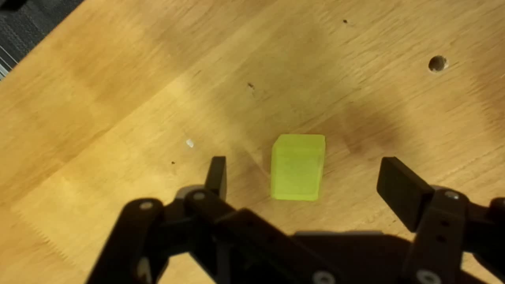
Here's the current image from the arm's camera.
Input: The lime block — how wide is it in reality?
Output: 2.9 centimetres
Input: How much does the lime block measure along its longest side?
Output: 4.2 centimetres
Input: What's the depth of the lime block in this frame?
Output: 16.3 centimetres
